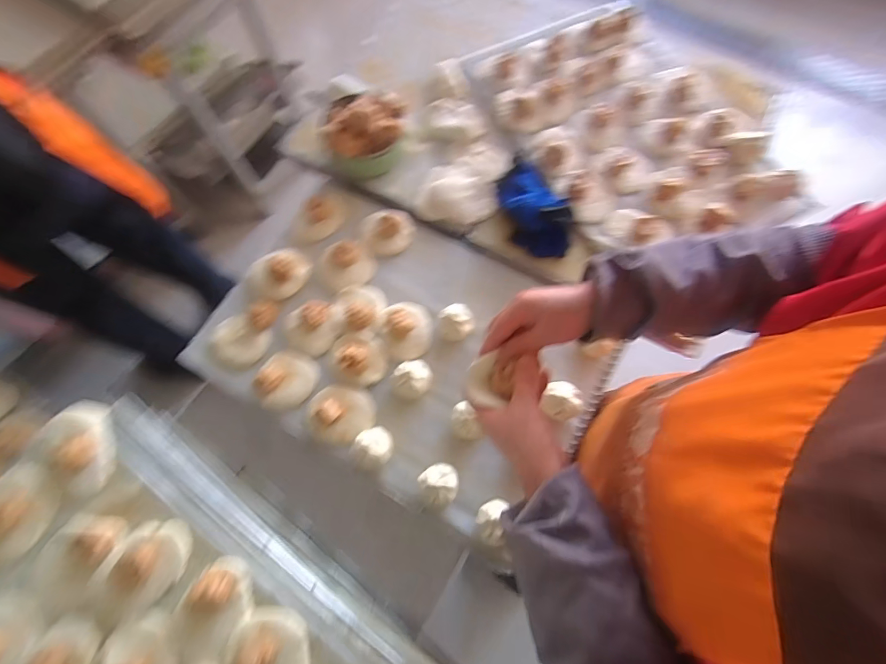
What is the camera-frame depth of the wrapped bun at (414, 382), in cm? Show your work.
Opposite edges: (390, 379), (432, 379)
Actual size across the line of sight: about 6.4 cm
Size in the image = 432 - 390 = 42 px
Focal length: about 400 px
Depth = focal length * actual size / size in the image = 400 * 6.4 / 42 = 61.0 cm
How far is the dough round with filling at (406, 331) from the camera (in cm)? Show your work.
Opposite edges: (406, 301), (406, 361)
Actual size across the line of sight: about 9.3 cm
Size in the image = 361 - 301 = 60 px
Depth = focal length * actual size / size in the image = 400 * 9.3 / 60 = 62.0 cm
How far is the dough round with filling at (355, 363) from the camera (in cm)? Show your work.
Opposite edges: (329, 359), (387, 360)
Actual size across the line of sight: about 8.8 cm
Size in the image = sqrt((387 - 329)^2 + (360 - 359)^2) = 58 px
Depth = focal length * actual size / size in the image = 400 * 8.8 / 58 = 60.7 cm
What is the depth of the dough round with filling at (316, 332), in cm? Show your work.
Opposite edges: (313, 299), (313, 358)
Actual size across the line of sight: about 9.2 cm
Size in the image = 358 - 299 = 59 px
Depth = focal length * actual size / size in the image = 400 * 9.2 / 59 = 62.4 cm
